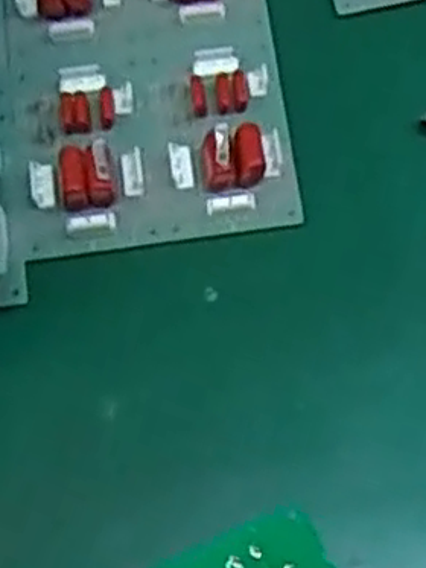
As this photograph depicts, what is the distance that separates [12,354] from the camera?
1.308 ft

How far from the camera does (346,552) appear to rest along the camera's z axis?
35.4 cm

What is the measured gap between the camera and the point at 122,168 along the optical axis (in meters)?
0.42

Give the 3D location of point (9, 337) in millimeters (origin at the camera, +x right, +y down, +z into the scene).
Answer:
(-82, 22, 403)

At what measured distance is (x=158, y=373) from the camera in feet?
1.29

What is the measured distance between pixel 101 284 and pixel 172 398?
0.191ft

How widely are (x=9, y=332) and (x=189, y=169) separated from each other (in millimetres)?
101

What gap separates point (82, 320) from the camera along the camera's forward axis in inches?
15.96

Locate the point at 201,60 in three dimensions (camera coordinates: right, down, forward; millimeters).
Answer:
(-4, -96, 444)

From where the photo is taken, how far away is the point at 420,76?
0.44 m

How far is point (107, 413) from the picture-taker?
1.266 ft

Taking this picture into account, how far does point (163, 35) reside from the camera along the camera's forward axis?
0.46 m

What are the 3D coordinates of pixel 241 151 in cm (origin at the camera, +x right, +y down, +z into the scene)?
(1.2, -5.4, 41.3)

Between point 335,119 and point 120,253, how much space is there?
111 millimetres

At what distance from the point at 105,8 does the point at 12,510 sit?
0.766 ft

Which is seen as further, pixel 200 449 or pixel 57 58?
pixel 57 58

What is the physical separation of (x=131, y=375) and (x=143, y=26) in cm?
16.5

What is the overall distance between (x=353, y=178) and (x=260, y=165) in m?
0.04

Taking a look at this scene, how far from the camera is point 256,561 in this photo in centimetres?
29.1
